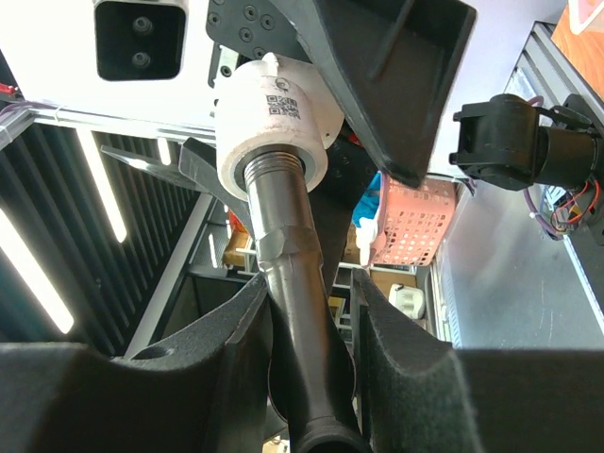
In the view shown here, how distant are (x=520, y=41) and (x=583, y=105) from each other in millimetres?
250

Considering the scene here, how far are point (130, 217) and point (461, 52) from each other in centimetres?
384.0

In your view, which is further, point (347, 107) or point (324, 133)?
point (324, 133)

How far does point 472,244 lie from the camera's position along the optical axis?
2.436 feet

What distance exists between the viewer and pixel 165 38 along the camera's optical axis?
8.12 inches

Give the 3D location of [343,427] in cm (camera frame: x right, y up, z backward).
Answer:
(0.9, -4.4, -8.8)

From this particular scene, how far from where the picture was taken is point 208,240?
450.3 cm

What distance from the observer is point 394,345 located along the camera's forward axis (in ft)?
0.25

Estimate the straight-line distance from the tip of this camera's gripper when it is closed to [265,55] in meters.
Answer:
0.09

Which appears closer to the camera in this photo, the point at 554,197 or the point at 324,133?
the point at 324,133

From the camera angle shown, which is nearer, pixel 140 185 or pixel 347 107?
pixel 347 107

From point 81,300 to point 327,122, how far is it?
3521 mm

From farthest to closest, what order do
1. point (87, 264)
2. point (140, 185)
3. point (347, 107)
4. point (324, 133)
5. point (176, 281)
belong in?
point (176, 281), point (140, 185), point (87, 264), point (324, 133), point (347, 107)

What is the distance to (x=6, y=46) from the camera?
2.476ft

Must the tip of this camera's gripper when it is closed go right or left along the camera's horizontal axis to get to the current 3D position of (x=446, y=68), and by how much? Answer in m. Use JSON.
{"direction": "right", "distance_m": 0.044}

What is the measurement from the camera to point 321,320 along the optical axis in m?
0.10

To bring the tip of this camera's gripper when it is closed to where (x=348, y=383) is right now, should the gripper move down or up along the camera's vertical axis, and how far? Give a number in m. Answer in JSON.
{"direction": "down", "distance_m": 0.019}

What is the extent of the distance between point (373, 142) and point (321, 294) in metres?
0.04

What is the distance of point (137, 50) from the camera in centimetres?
20.4

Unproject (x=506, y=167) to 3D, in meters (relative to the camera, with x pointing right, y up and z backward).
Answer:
(0.204, 0.059, -0.388)

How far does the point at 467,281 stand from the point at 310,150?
693 millimetres

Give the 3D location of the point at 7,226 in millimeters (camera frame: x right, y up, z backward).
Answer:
(-1607, 3, -2329)

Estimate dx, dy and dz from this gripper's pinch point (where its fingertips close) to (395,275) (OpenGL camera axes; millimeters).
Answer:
(943, -469, -3872)

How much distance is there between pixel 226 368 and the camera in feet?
0.24

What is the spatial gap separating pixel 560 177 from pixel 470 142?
104 mm

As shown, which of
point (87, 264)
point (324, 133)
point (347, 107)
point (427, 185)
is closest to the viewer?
point (347, 107)

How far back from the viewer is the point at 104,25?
7.46 inches
